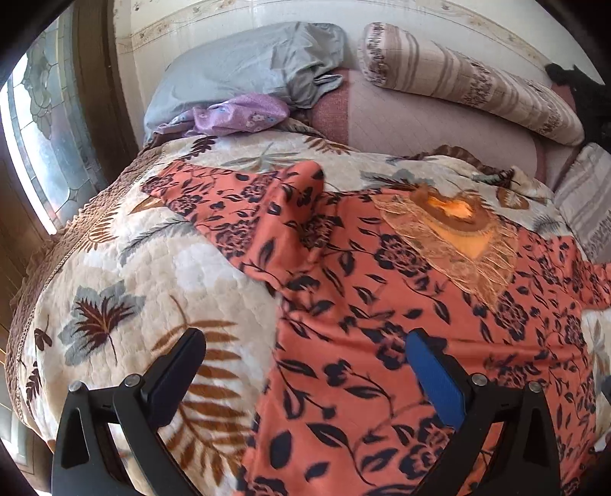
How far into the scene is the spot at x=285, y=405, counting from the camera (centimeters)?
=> 15.0 centimetres
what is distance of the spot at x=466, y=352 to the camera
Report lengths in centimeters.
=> 16.2 centimetres
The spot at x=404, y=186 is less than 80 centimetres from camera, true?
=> Yes
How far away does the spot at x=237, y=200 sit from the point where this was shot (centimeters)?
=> 33.2 centimetres
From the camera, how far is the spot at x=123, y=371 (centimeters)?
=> 15.4 centimetres
